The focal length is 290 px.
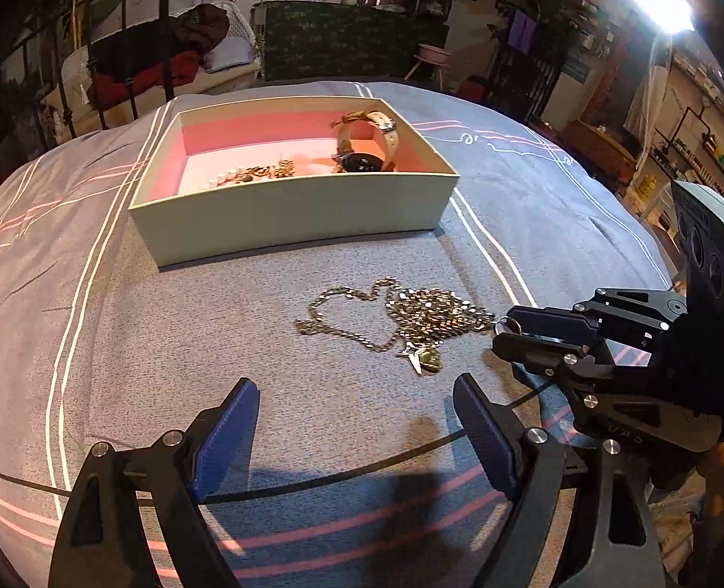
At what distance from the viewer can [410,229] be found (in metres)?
0.199

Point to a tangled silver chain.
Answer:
[423, 308]

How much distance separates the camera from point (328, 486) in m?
0.097

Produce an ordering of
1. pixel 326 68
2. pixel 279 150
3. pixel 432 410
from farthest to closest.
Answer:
pixel 326 68 > pixel 279 150 > pixel 432 410

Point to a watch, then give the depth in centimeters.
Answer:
(367, 141), 27.4 centimeters

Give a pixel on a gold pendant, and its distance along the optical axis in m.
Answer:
(429, 358), 0.143 m

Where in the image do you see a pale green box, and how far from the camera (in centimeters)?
(301, 214), 15.9 centimeters

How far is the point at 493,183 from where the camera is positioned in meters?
0.266

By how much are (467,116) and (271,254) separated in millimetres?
410

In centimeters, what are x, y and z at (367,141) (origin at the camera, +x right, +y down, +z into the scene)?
(0.6, -16.0, 27.4)

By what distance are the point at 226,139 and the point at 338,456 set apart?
0.275 m

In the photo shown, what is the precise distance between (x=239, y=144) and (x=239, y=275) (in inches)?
6.51

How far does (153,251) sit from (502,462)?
0.195 metres

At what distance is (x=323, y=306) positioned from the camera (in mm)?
152

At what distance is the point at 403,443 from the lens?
0.114 meters

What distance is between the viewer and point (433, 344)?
0.487 feet

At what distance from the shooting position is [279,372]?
12.6cm

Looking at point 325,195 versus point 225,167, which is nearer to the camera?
point 325,195

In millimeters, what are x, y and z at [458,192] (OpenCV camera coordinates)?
(88, -92, 241)

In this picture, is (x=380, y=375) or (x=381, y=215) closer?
(x=380, y=375)

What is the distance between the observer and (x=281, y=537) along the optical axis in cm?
7.9
